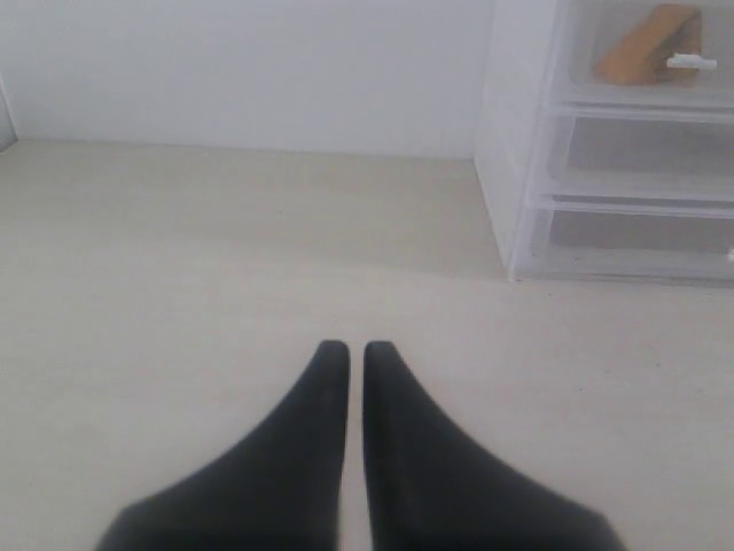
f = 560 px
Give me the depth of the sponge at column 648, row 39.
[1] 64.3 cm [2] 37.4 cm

2

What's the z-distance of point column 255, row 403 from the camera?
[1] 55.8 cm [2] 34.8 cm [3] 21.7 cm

2

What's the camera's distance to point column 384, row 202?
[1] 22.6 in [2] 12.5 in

1

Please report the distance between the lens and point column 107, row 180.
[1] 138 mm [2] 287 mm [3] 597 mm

3

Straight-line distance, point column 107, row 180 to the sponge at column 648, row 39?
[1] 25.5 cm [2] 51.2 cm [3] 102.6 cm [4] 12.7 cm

2

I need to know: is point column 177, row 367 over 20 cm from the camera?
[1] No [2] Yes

2

